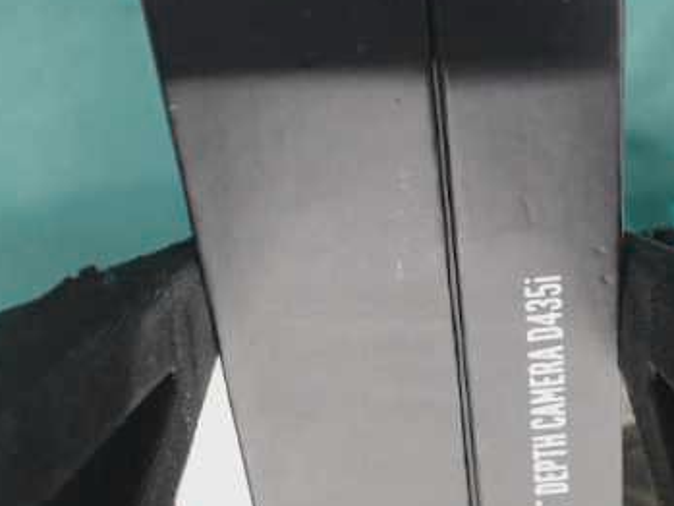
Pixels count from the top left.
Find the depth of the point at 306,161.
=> roughly 0.142 metres
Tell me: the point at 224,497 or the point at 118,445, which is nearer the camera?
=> the point at 118,445
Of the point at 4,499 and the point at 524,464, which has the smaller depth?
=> the point at 4,499
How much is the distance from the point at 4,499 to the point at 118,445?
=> roughly 0.042 metres
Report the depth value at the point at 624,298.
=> roughly 0.154 metres
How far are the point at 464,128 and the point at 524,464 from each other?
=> roughly 0.051 metres
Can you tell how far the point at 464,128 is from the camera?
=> roughly 0.139 metres
